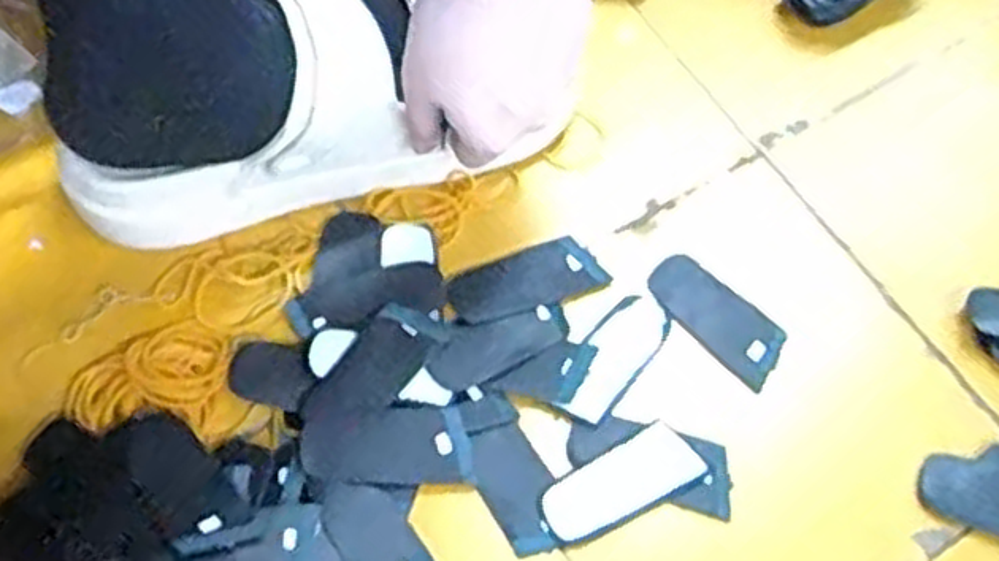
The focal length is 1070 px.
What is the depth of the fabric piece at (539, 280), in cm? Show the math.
Endpoints: (453, 310), (594, 257)
Physical size ≈ 7.2 cm
Size in pixels = √((594 - 453)² + (310 - 257)²) = 151 px
Distance from the camera = focal length · physical size / size in pixels = 1070 · 7.2 / 151 = 51.0 cm
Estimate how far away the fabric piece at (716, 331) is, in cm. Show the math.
Endpoints: (658, 265), (775, 367)
Physical size ≈ 7.4 cm
Size in pixels = √((775 - 658)² + (367 - 265)²) = 155 px
Distance from the camera = focal length · physical size / size in pixels = 1070 · 7.4 / 155 = 51.1 cm
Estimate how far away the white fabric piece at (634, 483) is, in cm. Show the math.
Endpoints: (548, 526), (689, 444)
Physical size ≈ 7.1 cm
Size in pixels = √((689 - 548)² + (526 - 444)²) = 163 px
Distance from the camera = focal length · physical size / size in pixels = 1070 · 7.1 / 163 = 46.6 cm
